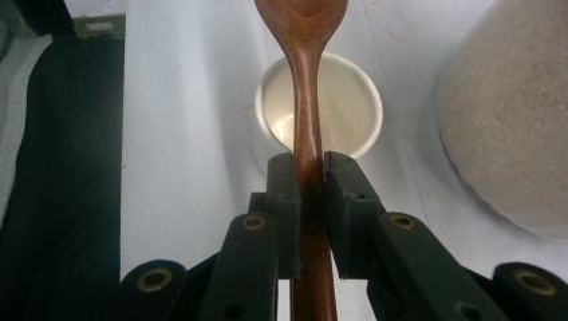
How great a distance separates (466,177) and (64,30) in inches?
22.01

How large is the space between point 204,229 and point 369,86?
12.9 cm

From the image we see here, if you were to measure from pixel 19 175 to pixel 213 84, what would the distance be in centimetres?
17.9

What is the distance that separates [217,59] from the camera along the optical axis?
0.225 metres

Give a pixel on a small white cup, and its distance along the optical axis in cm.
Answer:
(338, 106), 17.3 cm

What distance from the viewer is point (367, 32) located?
0.248 m

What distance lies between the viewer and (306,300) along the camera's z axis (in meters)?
0.087

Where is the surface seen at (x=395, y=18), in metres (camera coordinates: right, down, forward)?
(0.100, -0.127, 0.256)

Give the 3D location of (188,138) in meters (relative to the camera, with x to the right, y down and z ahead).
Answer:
(-0.066, -0.016, 0.203)

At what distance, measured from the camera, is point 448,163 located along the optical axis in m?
0.214

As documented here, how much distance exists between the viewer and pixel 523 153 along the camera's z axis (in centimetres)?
14.3

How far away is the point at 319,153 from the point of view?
10.0 centimetres

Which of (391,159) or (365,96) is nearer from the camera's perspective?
(365,96)

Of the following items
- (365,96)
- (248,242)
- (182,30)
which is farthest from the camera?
(182,30)

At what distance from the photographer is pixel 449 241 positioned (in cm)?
19.6

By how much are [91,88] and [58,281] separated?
179mm

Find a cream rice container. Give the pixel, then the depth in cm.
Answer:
(516, 114), 14.0 cm

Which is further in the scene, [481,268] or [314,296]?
[481,268]

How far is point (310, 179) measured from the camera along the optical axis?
97mm

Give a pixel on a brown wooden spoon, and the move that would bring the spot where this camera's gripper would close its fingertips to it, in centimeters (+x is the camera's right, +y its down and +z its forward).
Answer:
[304, 80], offset (-0.1, -3.7, -0.9)
